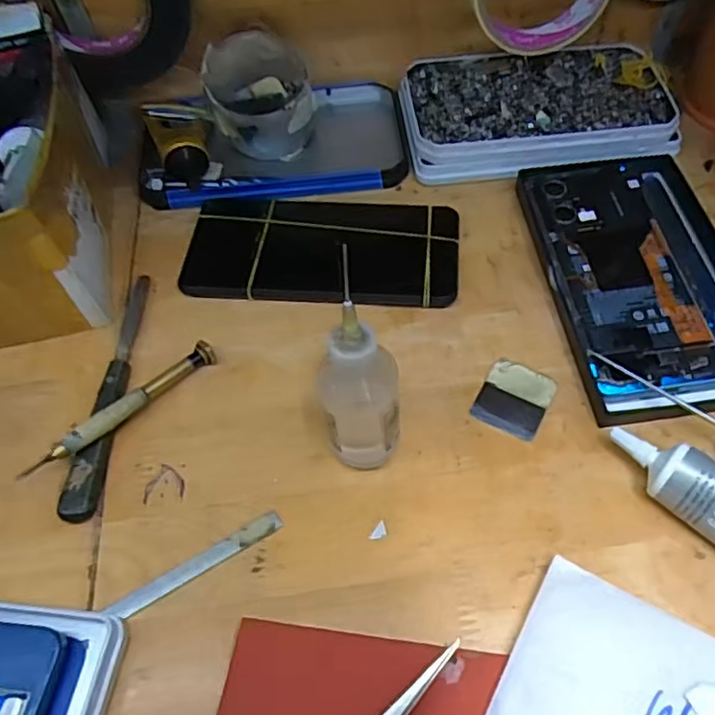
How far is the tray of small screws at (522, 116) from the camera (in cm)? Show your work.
Edges: (405, 126), (672, 94)
Actual span across the line of sight ≈ 18.4 cm
Span in pixels = √((672 - 405)² + (126 - 94)²) = 269 px
Focal length ≈ 640 px
Distance = focal length × actual span / span in pixels = 640 × 18.4 / 269 = 43.8 cm
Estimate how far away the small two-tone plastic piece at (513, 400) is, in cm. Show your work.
Edges: (482, 384), (546, 413)
Actual span across the line of sight ≈ 3.6 cm
Span in pixels = √((546 - 482)² + (413 - 384)²) = 70 px
Distance = focal length × actual span / span in pixels = 640 × 3.6 / 70 = 32.9 cm
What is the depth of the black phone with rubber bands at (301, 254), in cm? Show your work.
Edges: (188, 247), (459, 258)
Actual span across the line of sight ≈ 16.3 cm
Span in pixels = √((459 - 188)² + (258 - 247)²) = 271 px
Distance = focal length × actual span / span in pixels = 640 × 16.3 / 271 = 38.5 cm
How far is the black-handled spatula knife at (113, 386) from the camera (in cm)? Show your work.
Edges: (151, 281), (71, 524)
Actual span across the line of sight ≈ 13.5 cm
Span in pixels = √((151 - 71)² + (524 - 281)²) = 256 px
Distance = focal length × actual span / span in pixels = 640 × 13.5 / 256 = 33.8 cm
